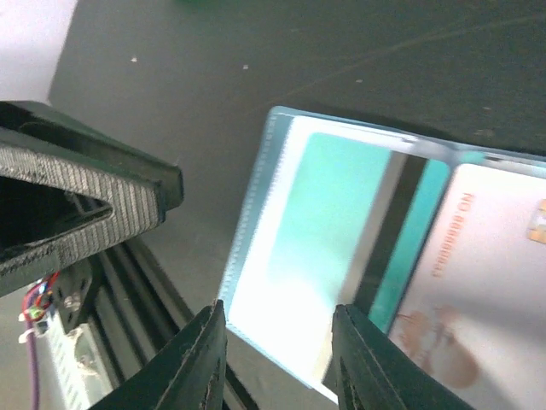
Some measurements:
Guess how far pixel (503, 36) is from the lens. In m, please.

roughly 0.108 m

I need to know: is pixel (146, 245) nearer the camera than pixel (249, 187) is?

nope

Tell me the distance from the camera to pixel (380, 149). In m, please.

roughly 0.115 m

